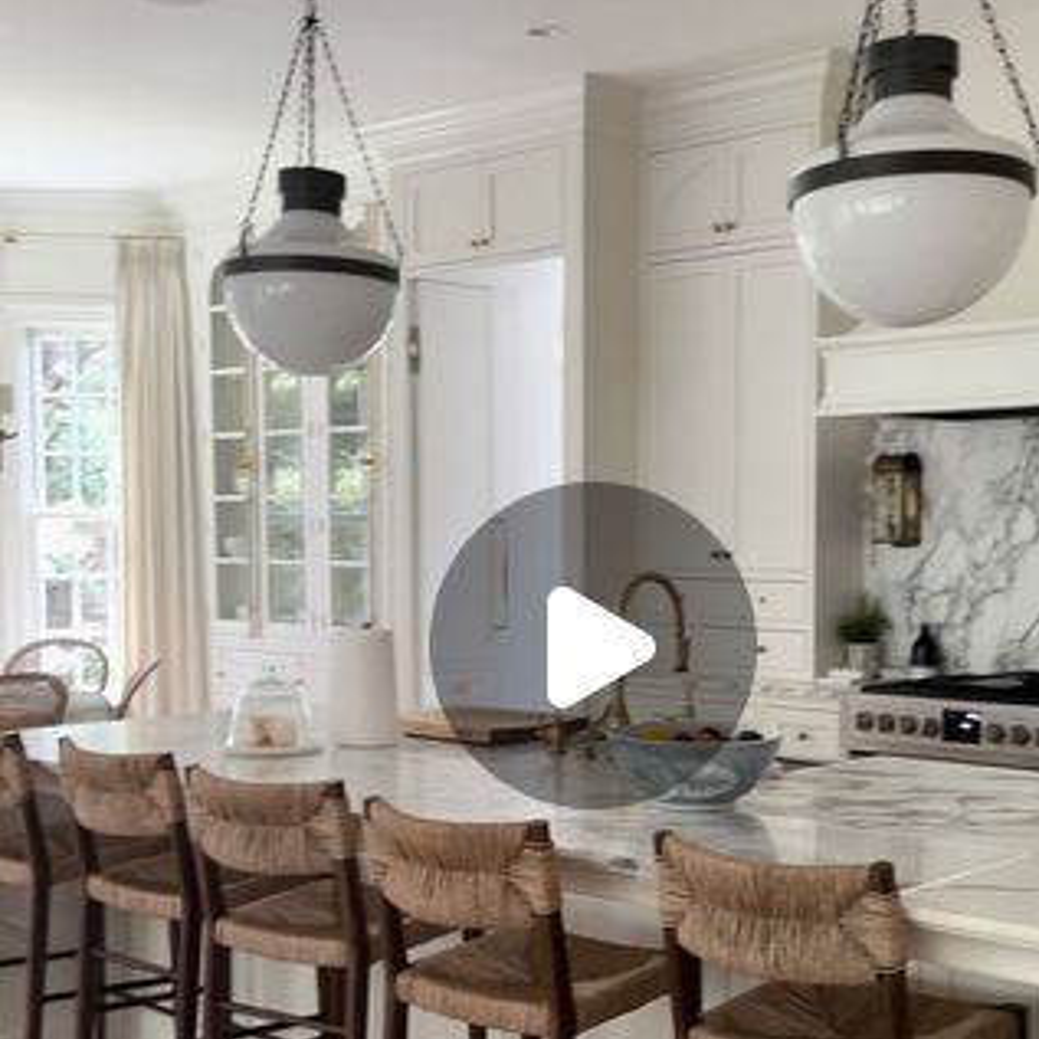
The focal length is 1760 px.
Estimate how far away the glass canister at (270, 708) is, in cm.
372.8
